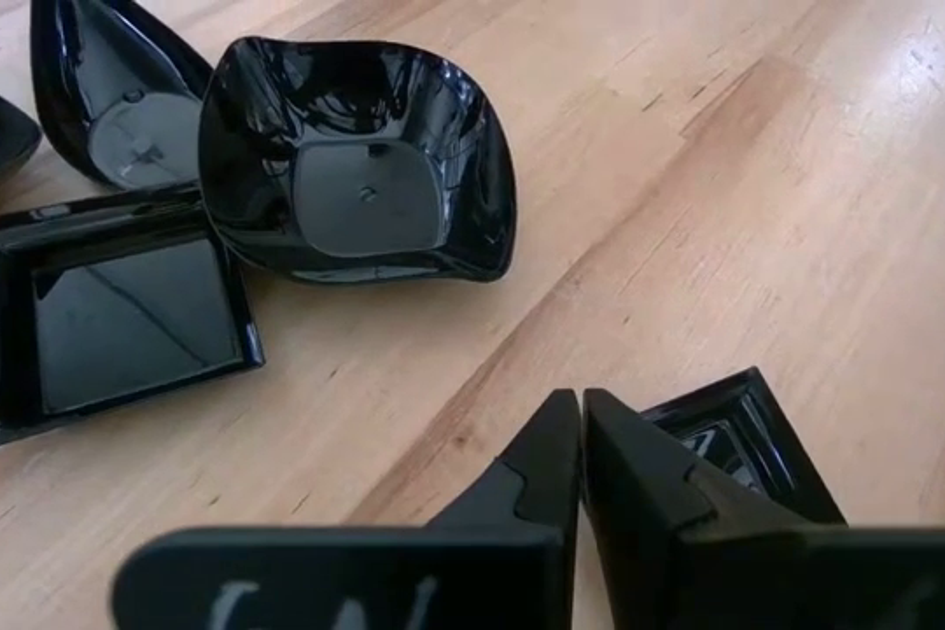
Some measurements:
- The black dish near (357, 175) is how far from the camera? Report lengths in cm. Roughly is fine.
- Approximately 18 centimetres.
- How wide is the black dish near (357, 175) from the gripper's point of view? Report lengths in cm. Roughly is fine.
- Approximately 9 centimetres.
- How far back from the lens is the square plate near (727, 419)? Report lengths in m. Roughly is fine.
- Approximately 0.16 metres.
